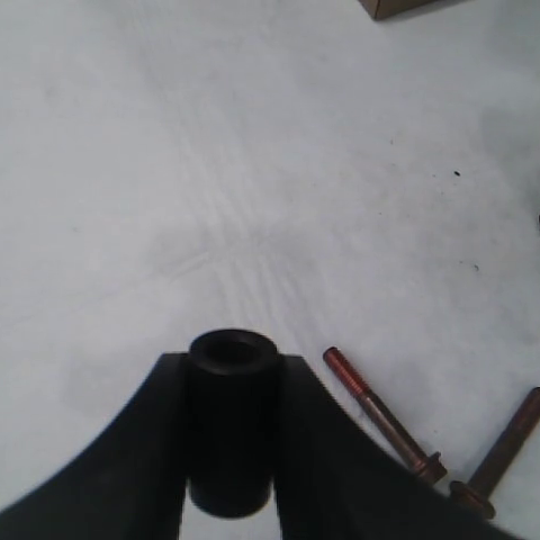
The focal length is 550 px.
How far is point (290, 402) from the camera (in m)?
0.095
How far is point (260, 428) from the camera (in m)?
0.105
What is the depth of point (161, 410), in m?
0.091
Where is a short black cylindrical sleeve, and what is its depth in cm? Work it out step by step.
Position in the image: (231, 440)
Endpoints: (224, 518), (238, 329)
Apparent size = sqrt((238 - 224)^2 + (518 - 329)^2) = 190 px
Real size: about 3.8 cm
Depth = focal length * real size / apparent size = 550 * 3.8 / 190 = 11.0 cm
